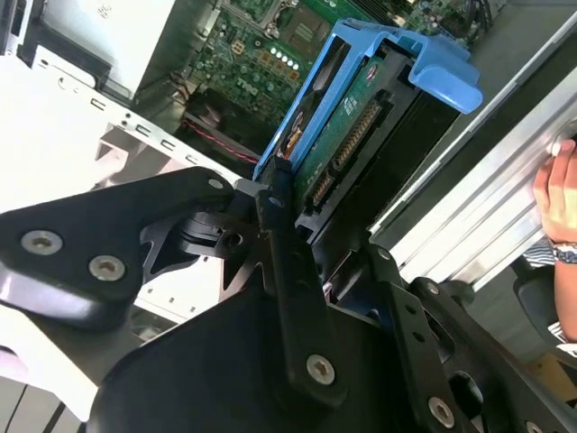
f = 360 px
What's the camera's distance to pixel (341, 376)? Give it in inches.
About 2.5 in.
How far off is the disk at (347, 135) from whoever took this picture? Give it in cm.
11.9 cm.
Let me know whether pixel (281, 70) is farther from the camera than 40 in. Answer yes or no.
No.
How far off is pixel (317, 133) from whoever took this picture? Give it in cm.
It's about 14.5 cm away.
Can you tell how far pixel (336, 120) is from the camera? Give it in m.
The camera is 0.134 m from pixel (336, 120).
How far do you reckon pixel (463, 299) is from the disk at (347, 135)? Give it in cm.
About 56.0 cm, straight-line.
